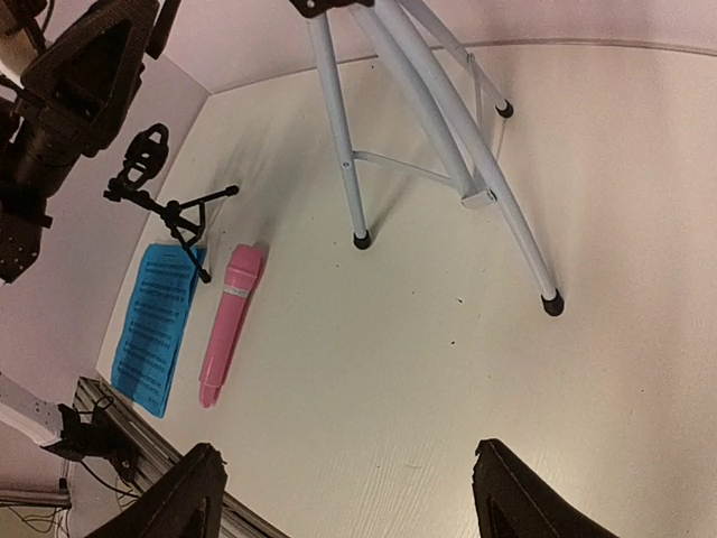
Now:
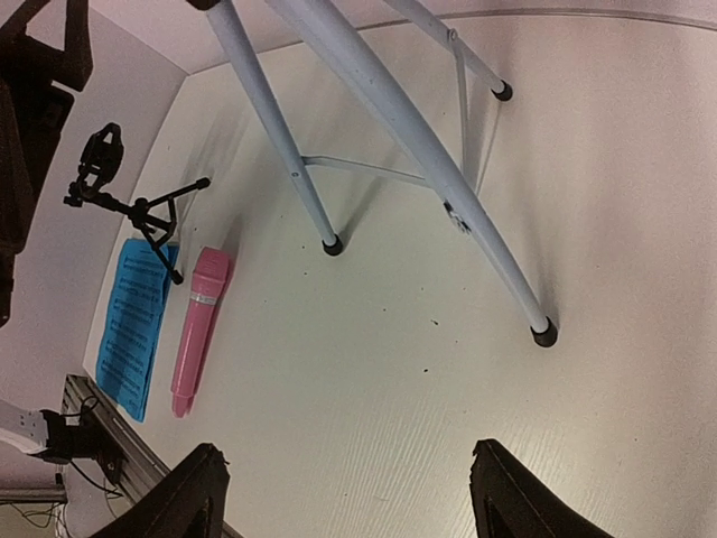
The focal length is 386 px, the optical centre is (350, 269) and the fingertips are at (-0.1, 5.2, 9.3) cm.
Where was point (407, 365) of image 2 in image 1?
[435, 340]
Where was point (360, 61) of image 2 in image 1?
[429, 64]
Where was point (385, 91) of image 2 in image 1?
[444, 88]
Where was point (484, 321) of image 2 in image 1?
[501, 296]
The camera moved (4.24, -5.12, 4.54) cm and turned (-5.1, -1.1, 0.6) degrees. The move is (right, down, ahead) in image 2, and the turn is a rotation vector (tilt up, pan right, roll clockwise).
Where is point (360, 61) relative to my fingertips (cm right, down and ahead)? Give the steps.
In image 1: (429, 64)
Lens distortion: too large to triangulate
Depth by eye ≈ 13.3 cm
Right of the camera ≈ 0.4 cm
Down from the camera ≈ -8.0 cm
Offset = (right, down, depth) - fingertips = (0.4, -8.0, 13.3) - (-0.1, 5.2, 9.3) = (0.5, -13.2, 4.0) cm
Is that point where the fingertips would close? no
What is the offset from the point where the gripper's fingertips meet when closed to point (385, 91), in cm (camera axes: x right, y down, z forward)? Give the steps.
In image 1: (444, 88)
Lens distortion: too large to triangulate
Depth by eye ≈ 14.2 cm
Right of the camera ≈ 1.4 cm
Down from the camera ≈ -7.1 cm
Offset = (right, down, depth) - fingertips = (1.4, -7.1, 14.2) - (-0.1, 5.2, 9.3) = (1.5, -12.3, 4.9) cm
Is that point where the fingertips would close? no
